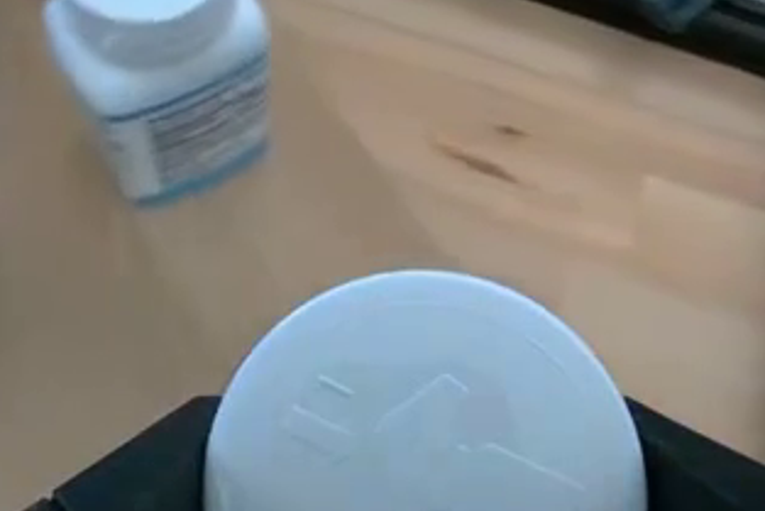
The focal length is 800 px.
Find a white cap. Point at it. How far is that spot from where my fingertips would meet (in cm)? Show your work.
Where the fingertips would meet: pixel (419, 427), depth ~ 10.9 cm
White cap: pixel (428, 497), depth ~ 8.7 cm
Forward = object depth - fingertip depth = 8.7 - 10.9 = -2.2 cm
Right of the fingertips ~ -0.1 cm
Down from the fingertips ~ 0.4 cm
Straight-line distance = sqrt(forward**2 + right**2 + down**2) = sqrt((-2.2)**2 + (-0.1)**2 + 0.4**2) = 2.2 cm
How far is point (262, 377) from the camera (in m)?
0.090
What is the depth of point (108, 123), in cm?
19.4
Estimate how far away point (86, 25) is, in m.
0.171
